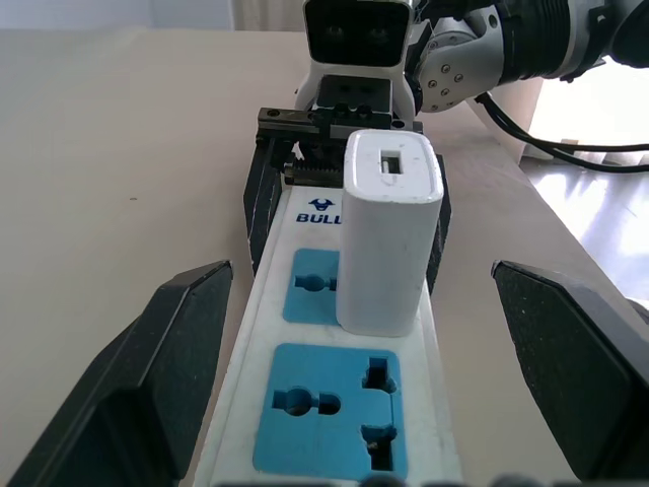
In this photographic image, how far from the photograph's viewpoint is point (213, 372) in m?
0.096

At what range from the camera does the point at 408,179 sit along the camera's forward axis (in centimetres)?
9.6

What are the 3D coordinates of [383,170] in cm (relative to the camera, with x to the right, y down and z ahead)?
(1.5, -1.9, 10.3)

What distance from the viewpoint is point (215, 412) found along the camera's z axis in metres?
0.090

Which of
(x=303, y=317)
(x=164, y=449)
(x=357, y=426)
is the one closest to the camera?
(x=164, y=449)

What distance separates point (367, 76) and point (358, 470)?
0.169 meters

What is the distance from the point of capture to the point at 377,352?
0.103 metres

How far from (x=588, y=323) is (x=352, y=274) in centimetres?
5.2

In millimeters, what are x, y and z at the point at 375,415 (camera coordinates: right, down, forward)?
(12, 38, 90)

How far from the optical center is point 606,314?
0.229ft

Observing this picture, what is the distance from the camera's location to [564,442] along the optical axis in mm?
74

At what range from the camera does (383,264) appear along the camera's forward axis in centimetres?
9.8

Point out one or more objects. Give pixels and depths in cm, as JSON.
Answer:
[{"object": "white charger", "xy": [390, 238], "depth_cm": 9.4}]

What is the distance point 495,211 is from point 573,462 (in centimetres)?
16.8

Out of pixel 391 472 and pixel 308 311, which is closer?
pixel 391 472

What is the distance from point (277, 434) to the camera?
8.5cm

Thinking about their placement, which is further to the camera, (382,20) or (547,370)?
(382,20)

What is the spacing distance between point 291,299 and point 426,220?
0.160 feet
